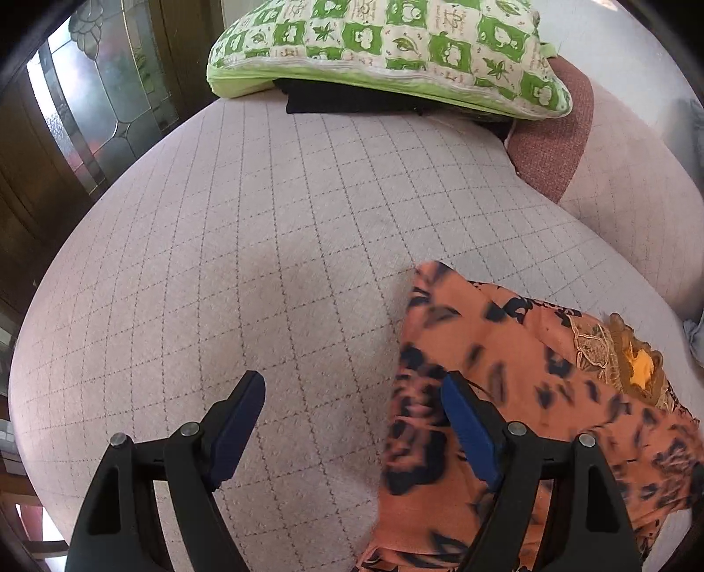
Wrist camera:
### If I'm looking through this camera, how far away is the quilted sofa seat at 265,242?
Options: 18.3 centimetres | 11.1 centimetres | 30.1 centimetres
18.3 centimetres

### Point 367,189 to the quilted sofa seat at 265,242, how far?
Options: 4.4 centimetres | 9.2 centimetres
9.2 centimetres

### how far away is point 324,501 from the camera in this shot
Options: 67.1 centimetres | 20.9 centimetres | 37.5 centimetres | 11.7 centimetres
11.7 centimetres

